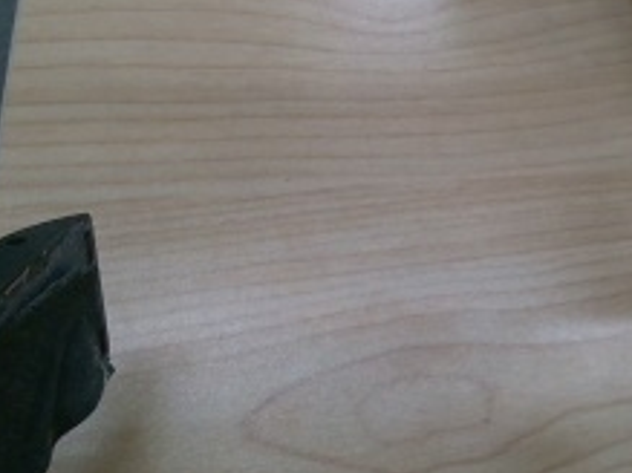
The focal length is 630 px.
**Question:** Depth of point column 151, row 255 from the viewer?
(a) 8.2 cm (b) 5.6 cm (c) 17.9 cm (d) 12.1 cm
**Answer:** d

**Question:** Depth of point column 552, row 145 from the viewer?
(a) 14.0 cm (b) 22.7 cm
**Answer:** a

**Question:** Depth of point column 567, row 266 from the viewer?
(a) 20.0 cm (b) 5.0 cm (c) 7.9 cm (d) 12.6 cm
**Answer:** d

**Question:** Depth of point column 627, row 321 from the viewer?
(a) 12.1 cm (b) 26.1 cm
**Answer:** a

